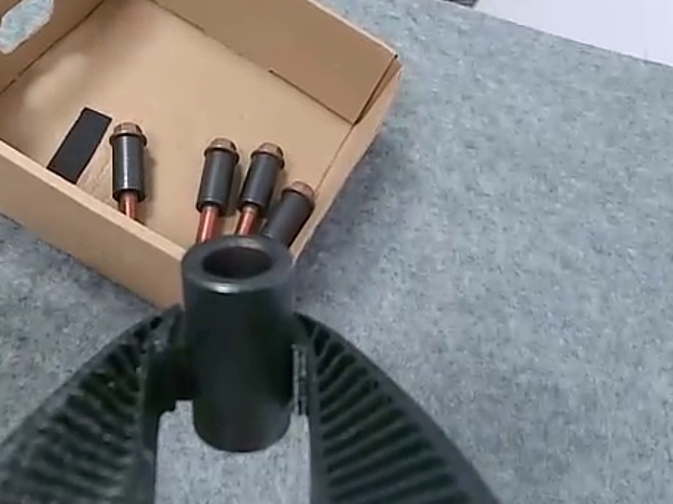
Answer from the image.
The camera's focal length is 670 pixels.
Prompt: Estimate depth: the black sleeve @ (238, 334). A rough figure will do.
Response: About 12 cm

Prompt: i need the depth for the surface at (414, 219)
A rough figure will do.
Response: About 42 cm

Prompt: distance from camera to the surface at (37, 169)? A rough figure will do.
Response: About 28 cm

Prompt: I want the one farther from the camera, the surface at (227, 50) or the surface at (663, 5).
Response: The surface at (663, 5)

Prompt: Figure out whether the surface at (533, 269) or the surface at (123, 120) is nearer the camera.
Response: The surface at (123, 120)

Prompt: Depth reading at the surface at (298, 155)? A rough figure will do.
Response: About 41 cm

